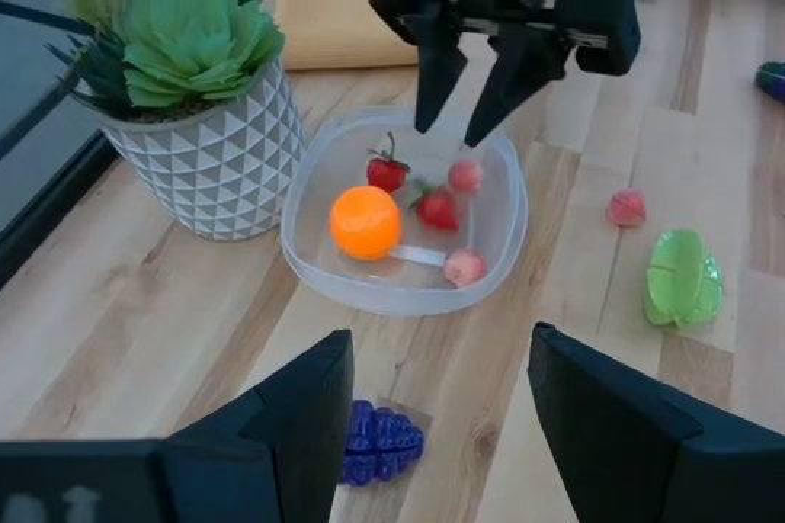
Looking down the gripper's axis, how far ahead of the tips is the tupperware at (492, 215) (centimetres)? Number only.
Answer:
27.6
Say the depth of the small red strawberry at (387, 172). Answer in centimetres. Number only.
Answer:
37.4
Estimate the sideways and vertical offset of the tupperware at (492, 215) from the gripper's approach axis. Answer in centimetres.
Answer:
right by 6.8 / down by 3.6
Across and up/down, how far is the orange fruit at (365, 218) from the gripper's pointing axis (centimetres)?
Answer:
left by 3.1 / down by 2.7
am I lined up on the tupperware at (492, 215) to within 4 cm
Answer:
No
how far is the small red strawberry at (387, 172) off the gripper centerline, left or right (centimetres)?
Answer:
left by 1.6
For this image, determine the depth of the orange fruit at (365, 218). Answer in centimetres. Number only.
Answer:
33.3
